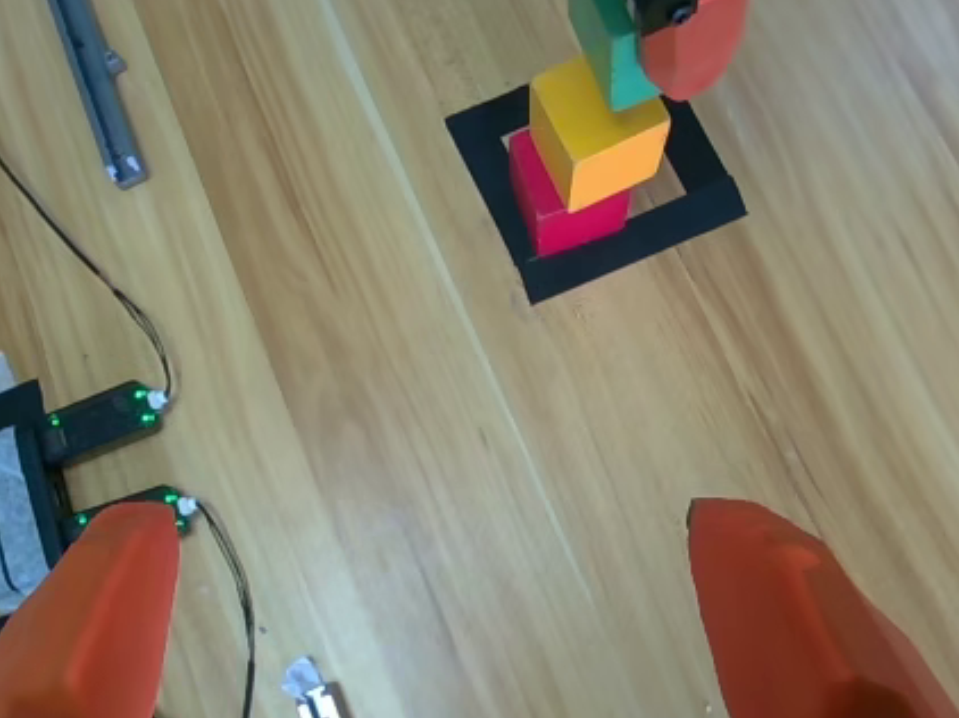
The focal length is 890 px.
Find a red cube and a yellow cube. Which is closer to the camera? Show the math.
Red cube: pixel (560, 230), depth ≈ 38.1 cm
Yellow cube: pixel (598, 151), depth ≈ 32.2 cm
Compare the depths: 32.2 < 38.1
Answer: yellow cube
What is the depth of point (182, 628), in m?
0.400
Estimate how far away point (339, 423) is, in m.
0.404
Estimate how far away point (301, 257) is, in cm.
41.9
